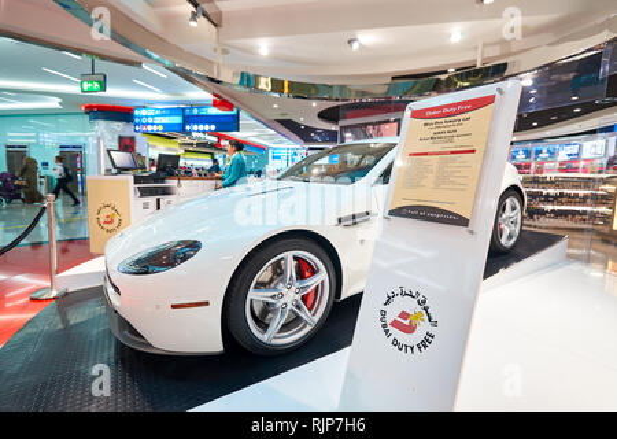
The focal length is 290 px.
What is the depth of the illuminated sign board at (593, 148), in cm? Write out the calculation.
Edges: (581, 148), (605, 148)
True span: about 31.1 cm
Apparent span = 605 - 581 = 24 px
Depth = focal length * true span / apparent span = 290 * 31.1 / 24 = 375.8 cm
